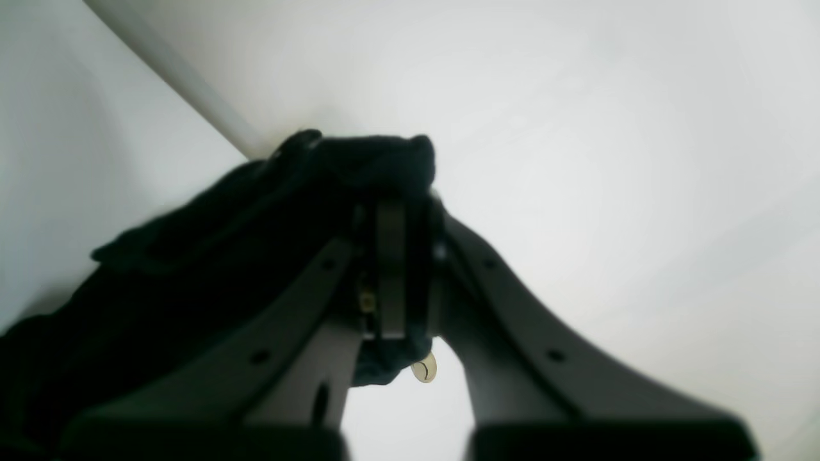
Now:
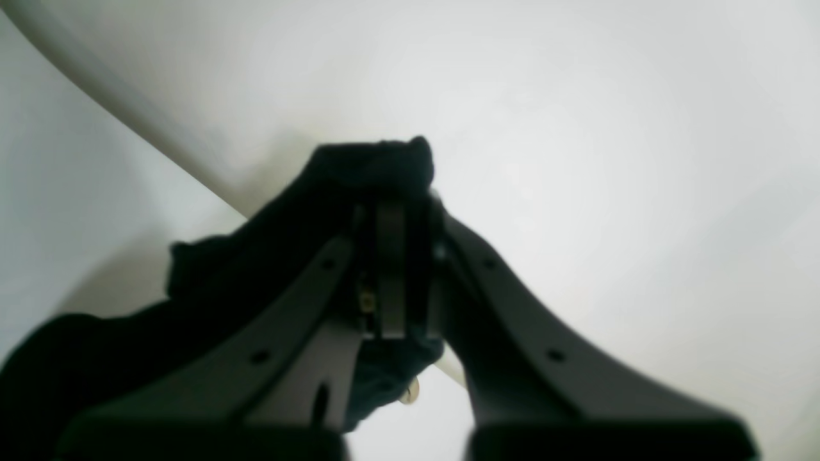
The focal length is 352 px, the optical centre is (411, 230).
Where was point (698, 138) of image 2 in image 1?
[746, 134]
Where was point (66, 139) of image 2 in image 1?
[107, 95]
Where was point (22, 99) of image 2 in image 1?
[66, 52]
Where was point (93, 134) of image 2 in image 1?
[133, 92]
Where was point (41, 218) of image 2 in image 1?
[79, 171]
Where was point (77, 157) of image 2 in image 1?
[116, 114]
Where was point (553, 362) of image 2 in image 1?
on the gripper
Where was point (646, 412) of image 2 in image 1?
on the gripper
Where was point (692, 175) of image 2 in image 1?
[735, 171]
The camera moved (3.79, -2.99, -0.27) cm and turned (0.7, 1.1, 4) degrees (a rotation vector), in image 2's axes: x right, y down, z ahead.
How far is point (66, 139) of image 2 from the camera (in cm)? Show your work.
Match in image 1: (107, 95)
Lens distortion: small
Without the rotation = (107, 95) rotated by (-0.7, -1.1, -4) degrees = (88, 120)
Shift in x = 88 - 66 = 22 px
Pixels from centre = 88 - 411 = -323 px
Depth = (focal length × move right - pixels from centre × move ahead) / shift = (352 × 3.79 - (-323) × (-0.27)) / 22 = (1334.08 - 87.21) / 22 = 1246.87 / 22 = 56.7 cm
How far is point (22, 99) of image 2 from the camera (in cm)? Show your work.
Match in image 1: (66, 52)
Lens distortion: too large to triangulate
Depth by eye ≈ 54.0 cm
